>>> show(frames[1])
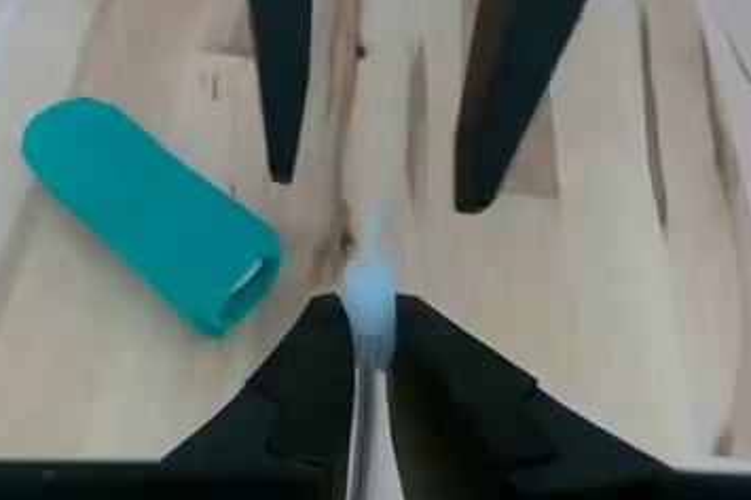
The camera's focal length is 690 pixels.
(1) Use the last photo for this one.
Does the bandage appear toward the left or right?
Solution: Left.
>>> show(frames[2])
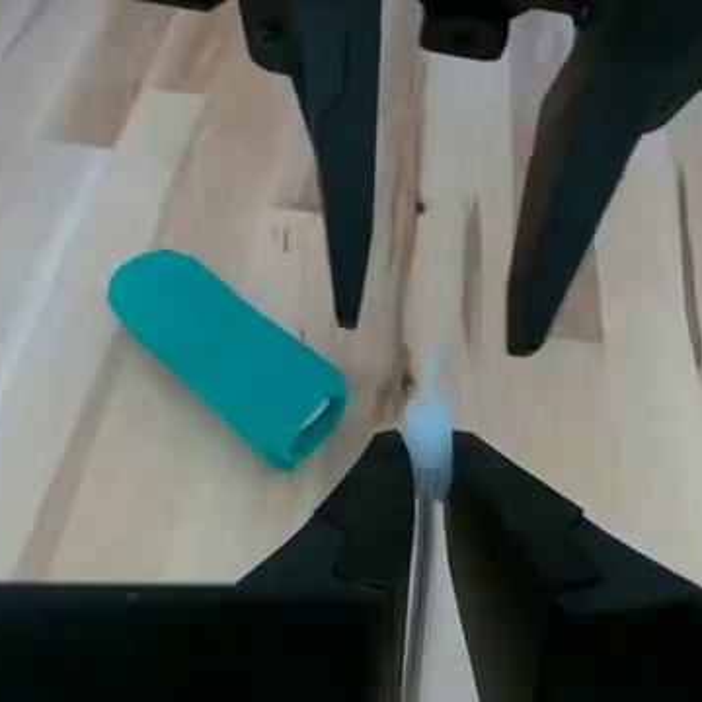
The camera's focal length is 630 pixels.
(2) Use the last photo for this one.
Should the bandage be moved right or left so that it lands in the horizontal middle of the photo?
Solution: Right.
